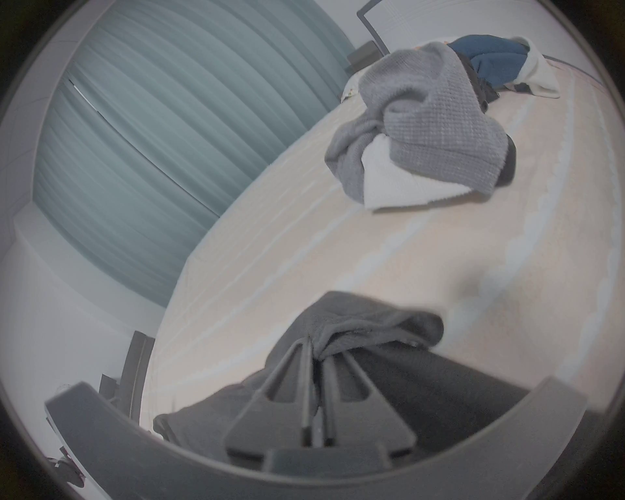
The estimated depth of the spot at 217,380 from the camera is 172 millimetres.
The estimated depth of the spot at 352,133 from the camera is 190 millimetres.
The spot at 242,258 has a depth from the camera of 331 millimetres.
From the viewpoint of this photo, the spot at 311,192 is 294 millimetres away.
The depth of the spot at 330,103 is 1016 millimetres.
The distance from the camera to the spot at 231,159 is 1082 millimetres.
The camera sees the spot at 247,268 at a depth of 290 millimetres.
